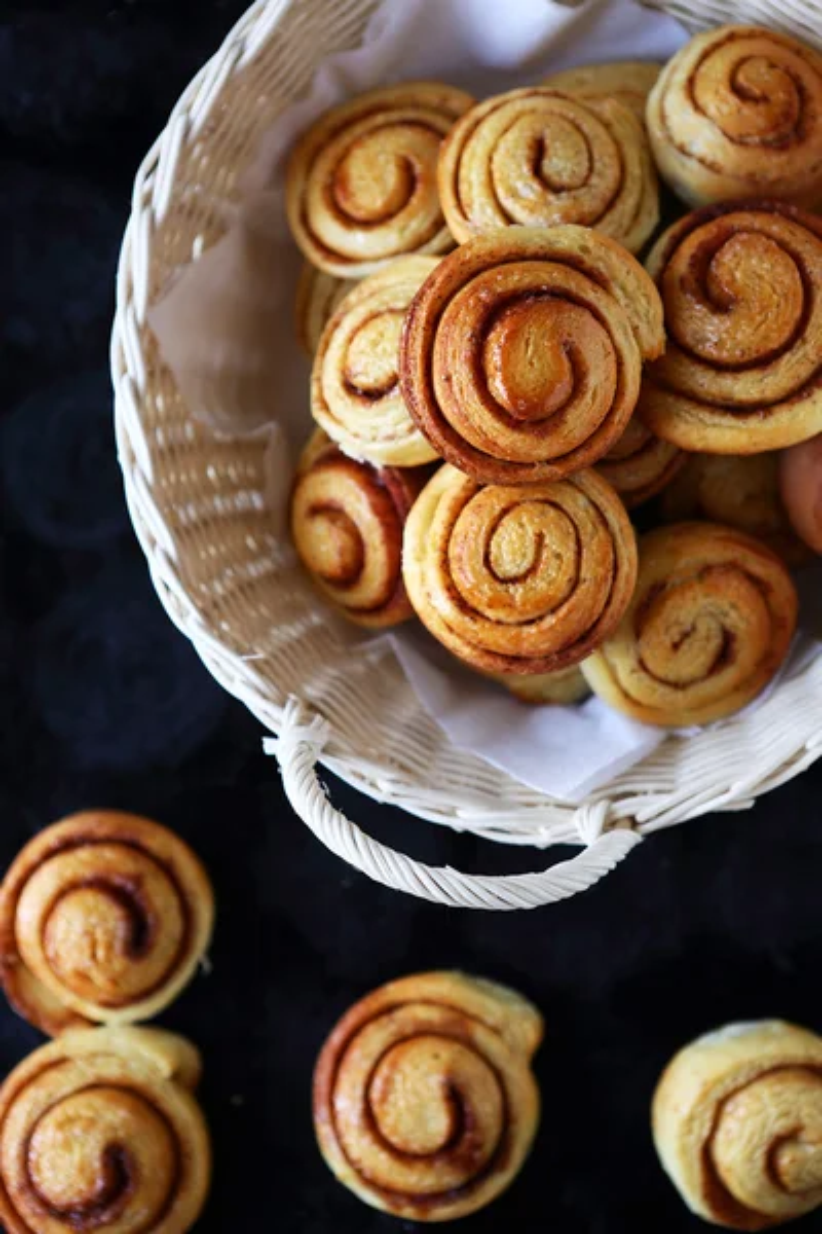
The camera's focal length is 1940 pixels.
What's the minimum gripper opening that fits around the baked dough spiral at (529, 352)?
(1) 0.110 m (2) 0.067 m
2

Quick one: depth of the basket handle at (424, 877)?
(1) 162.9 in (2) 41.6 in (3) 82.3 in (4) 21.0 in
4

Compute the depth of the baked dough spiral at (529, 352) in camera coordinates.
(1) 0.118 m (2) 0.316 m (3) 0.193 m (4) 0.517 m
4

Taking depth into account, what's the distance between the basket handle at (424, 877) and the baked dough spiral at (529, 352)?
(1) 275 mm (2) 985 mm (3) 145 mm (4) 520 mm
3

